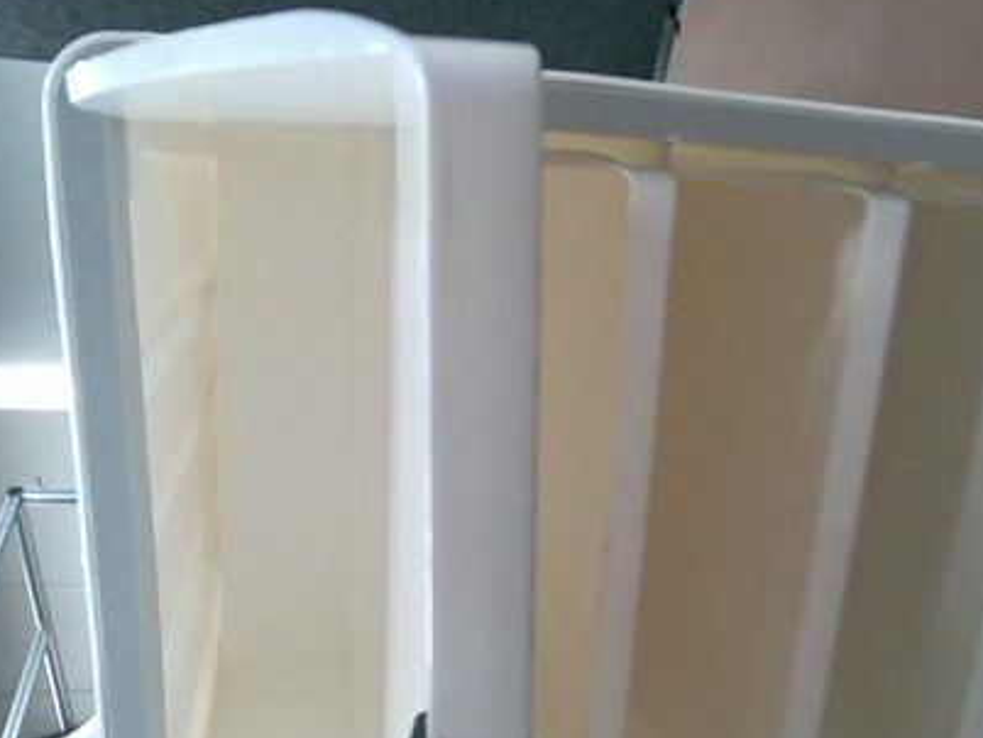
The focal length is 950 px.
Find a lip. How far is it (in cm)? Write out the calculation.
Location: (480, 460)
Endpoints: (432, 530), (532, 529)
Apparent size = √((532 − 432)² + (530 − 529)²) = 100 px
Actual size ≈ 1.2 cm
Distance from the camera = focal length × actual size / apparent size = 950 × 1.2 / 100 = 11.4 cm
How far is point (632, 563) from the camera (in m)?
0.27
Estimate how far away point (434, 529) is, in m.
0.12
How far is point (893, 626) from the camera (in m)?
0.32
